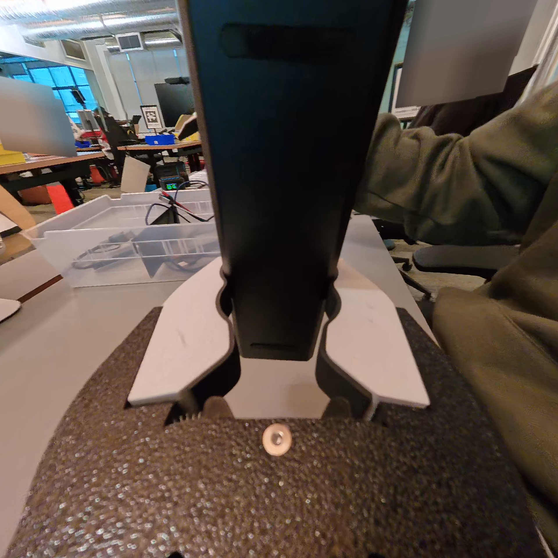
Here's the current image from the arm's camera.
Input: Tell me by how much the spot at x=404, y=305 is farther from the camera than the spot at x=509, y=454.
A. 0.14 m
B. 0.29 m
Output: A
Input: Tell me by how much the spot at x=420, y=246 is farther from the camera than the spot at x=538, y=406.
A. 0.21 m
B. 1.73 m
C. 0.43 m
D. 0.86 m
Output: B
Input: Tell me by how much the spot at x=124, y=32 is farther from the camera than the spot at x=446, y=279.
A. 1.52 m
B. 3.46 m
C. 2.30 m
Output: B
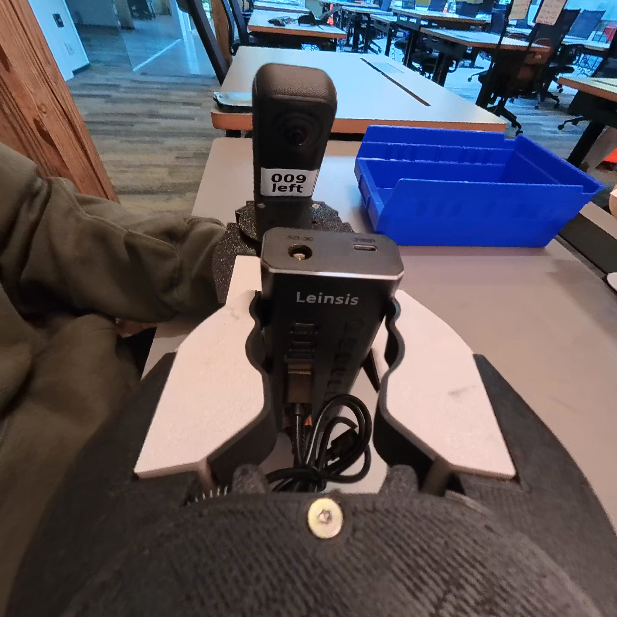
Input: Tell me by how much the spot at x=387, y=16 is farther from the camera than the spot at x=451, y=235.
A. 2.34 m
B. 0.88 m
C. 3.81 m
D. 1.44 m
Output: C
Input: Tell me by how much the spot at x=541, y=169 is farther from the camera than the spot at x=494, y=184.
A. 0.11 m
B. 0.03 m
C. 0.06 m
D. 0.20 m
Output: A
